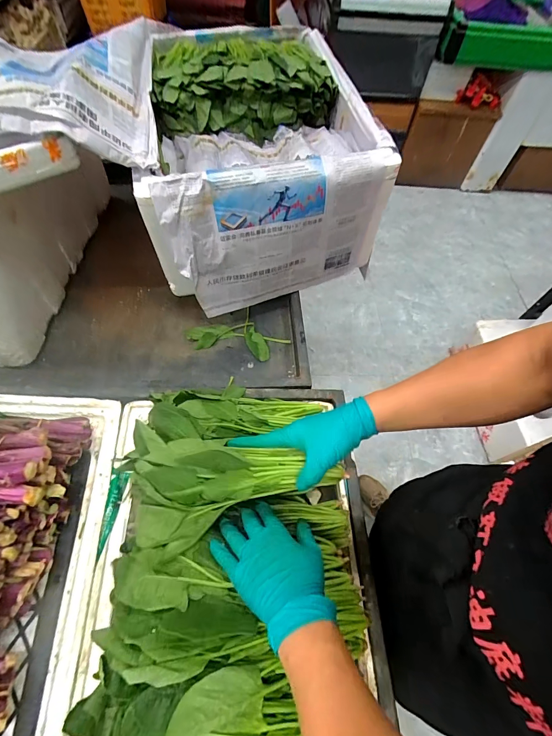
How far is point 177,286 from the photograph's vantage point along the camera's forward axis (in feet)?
2.28

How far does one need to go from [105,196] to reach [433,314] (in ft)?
4.52

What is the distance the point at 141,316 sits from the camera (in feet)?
2.52

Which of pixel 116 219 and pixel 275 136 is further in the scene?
pixel 116 219

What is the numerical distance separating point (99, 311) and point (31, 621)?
55.5 cm

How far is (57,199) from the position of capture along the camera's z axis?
2.207 ft

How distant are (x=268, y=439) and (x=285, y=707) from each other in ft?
0.91

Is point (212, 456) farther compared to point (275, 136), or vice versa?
point (275, 136)

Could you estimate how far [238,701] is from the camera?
0.33m

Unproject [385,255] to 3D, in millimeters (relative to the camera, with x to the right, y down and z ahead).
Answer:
(557, -568, 1732)

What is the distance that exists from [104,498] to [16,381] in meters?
0.32

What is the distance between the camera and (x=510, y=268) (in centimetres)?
177.0

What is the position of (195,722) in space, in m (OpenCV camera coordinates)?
(-0.073, 0.322, 0.310)

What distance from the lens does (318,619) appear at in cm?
31.3

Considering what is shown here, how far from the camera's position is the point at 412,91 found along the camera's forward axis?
1739 mm

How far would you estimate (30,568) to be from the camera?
402 millimetres

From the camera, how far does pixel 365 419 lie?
1.324 ft

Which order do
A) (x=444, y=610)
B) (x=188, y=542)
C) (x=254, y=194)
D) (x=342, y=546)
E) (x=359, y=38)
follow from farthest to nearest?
(x=359, y=38) → (x=254, y=194) → (x=342, y=546) → (x=188, y=542) → (x=444, y=610)

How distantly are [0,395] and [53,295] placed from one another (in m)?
0.27

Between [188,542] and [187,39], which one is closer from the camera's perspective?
[188,542]

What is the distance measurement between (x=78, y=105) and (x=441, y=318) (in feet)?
4.97

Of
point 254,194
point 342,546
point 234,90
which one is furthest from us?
point 234,90

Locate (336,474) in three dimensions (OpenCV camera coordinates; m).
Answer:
(0.075, 0.132, 0.423)
